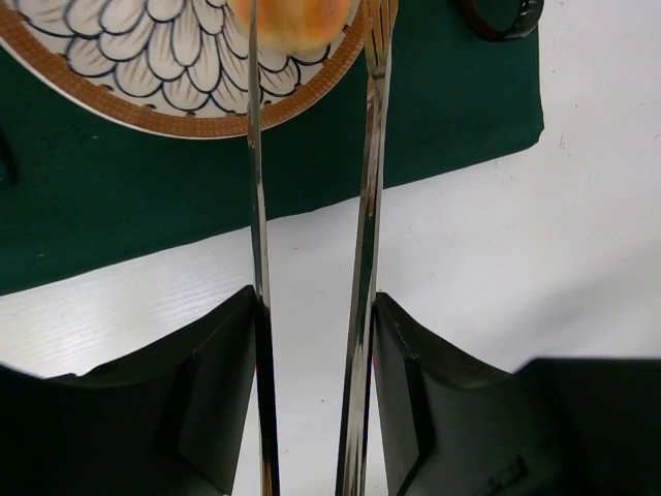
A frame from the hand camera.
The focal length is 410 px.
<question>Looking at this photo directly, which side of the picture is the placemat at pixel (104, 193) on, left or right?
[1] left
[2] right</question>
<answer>1</answer>
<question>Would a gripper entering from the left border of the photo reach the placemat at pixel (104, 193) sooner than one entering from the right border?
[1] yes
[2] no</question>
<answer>1</answer>
